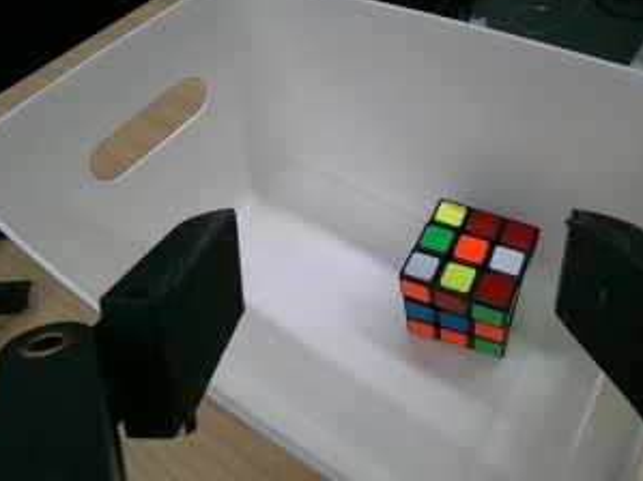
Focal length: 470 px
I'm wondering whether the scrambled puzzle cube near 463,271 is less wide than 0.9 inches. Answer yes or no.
No
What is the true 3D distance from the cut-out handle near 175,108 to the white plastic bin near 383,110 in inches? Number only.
9.7
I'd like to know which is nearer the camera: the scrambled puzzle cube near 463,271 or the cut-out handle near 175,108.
scrambled puzzle cube
